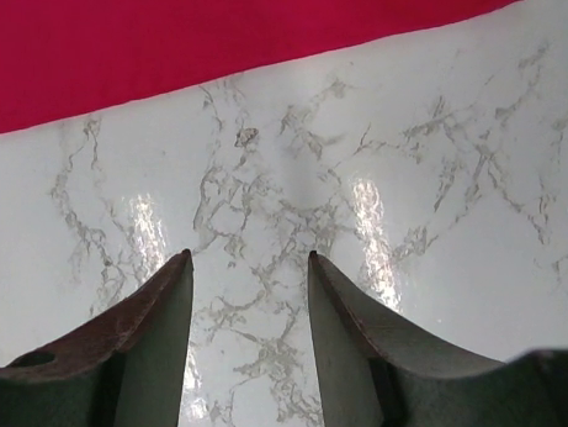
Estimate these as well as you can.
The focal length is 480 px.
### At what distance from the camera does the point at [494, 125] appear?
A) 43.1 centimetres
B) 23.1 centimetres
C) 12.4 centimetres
B)

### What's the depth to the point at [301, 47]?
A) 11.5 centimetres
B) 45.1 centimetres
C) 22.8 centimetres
C)

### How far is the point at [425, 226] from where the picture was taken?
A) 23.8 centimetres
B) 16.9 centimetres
A)

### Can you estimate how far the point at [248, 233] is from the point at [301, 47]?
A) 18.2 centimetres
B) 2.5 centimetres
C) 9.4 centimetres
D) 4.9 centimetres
C)

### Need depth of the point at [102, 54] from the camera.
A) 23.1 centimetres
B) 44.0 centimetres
A)

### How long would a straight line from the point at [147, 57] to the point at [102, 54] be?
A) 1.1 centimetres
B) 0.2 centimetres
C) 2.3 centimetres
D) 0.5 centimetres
C)

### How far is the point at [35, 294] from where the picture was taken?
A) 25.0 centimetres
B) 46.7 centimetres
A)

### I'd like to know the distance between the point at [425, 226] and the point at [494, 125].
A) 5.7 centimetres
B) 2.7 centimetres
A)

